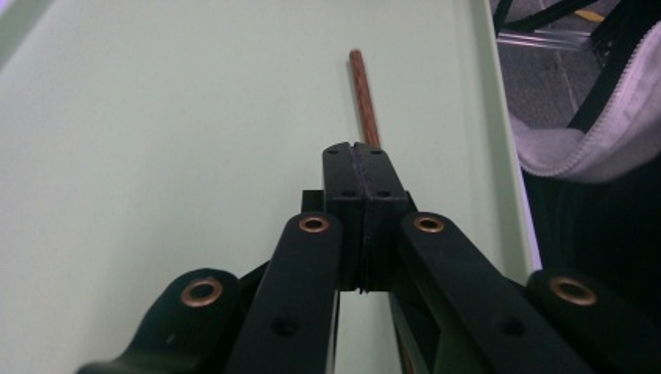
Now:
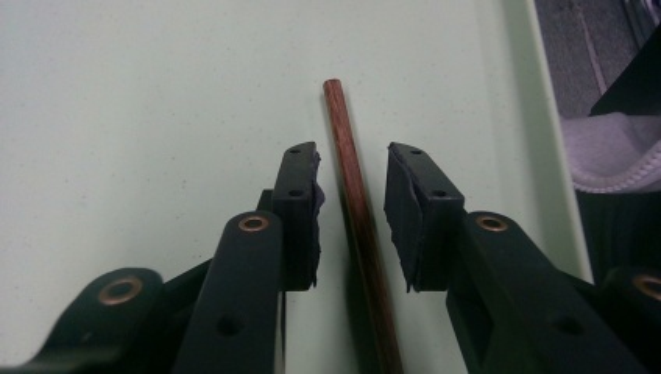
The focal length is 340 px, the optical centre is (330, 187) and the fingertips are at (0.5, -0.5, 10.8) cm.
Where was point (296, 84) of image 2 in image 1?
[329, 54]
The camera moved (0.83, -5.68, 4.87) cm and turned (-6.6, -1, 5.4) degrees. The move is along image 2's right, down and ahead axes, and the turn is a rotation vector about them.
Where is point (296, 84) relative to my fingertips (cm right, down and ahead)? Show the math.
Match in image 1: (329, 54)
Lens distortion: small
Without the rotation = (329, 54) rotated by (6.6, 1, -5.4) degrees = (320, 7)
Shift in y = 7 − 84 = -77 px
Pixels from centre = 7 − 187 = -180 px
Depth = (focal length × move down − pixels from centre × move ahead) ÷ shift = (340 × (-5.68) − (-180) × 4.87) ÷ (-77) = (-1931.2 − (-876.6)) ÷ (-77) = -1054.6 ÷ (-77) = 13.7 cm
Right of the camera = (x − centre x) × depth ÷ focal length = (296 − 330) × 13.7 ÷ 340 = -1.4 cm
Down from the camera = (y − centre y) × depth ÷ focal length = (84 − 187) × 13.7 ÷ 340 = -4.2 cm
Offset = (right, down, depth) − fingertips = (-1.4, -4.2, 13.7) − (0.5, -0.5, 10.8) = (-1.9, -3.7, 2.9) cm
Between the fingers? no
